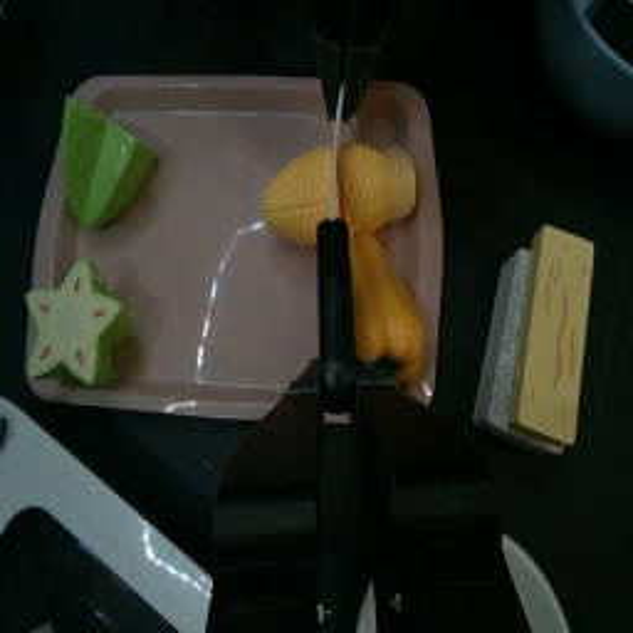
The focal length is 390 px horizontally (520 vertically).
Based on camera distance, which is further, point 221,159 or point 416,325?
point 221,159

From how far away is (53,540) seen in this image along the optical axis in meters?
0.170

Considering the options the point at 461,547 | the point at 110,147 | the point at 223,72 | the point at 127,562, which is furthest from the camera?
the point at 223,72

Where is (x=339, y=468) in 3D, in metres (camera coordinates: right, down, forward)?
(0.012, 0.057, 0.199)

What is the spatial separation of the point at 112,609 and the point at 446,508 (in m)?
0.161

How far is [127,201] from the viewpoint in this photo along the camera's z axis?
21.7 cm

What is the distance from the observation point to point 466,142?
0.228m

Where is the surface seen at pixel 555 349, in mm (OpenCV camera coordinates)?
(108, 10, 175)

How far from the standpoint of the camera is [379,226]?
0.646 feet

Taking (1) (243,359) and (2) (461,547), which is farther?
(1) (243,359)

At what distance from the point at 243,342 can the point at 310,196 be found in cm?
6.9

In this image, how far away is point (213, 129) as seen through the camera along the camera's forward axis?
0.761 ft

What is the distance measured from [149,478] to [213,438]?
0.037m

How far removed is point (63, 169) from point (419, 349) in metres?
0.193

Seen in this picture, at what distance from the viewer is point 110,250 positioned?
220 millimetres

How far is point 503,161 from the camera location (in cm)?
22.5

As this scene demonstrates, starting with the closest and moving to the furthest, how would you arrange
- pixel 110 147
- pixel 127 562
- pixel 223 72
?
1. pixel 127 562
2. pixel 110 147
3. pixel 223 72

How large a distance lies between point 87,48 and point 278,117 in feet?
0.433

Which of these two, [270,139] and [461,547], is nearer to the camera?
[461,547]

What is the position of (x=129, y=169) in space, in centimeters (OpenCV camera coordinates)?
(-9.9, -6.0, 20.4)

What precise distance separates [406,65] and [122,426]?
22.8cm

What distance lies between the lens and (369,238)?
7.44 inches

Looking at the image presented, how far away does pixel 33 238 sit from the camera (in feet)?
0.742
